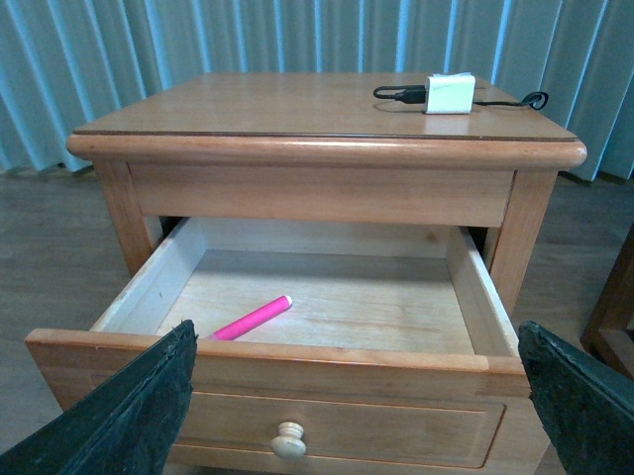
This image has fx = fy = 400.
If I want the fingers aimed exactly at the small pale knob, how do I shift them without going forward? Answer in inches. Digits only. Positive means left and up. [1.1, -7.4]
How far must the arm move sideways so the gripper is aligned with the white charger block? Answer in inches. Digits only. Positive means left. -5.1
